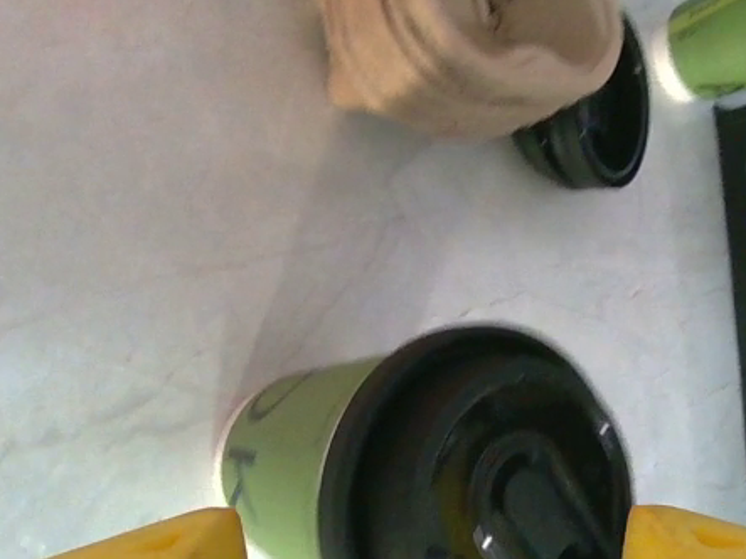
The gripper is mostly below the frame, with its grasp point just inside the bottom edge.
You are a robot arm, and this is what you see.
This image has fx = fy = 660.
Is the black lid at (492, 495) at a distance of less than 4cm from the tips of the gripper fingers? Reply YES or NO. NO.
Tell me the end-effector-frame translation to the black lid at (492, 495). 1.4cm to the right; 3.3cm down; 4.4cm forward.
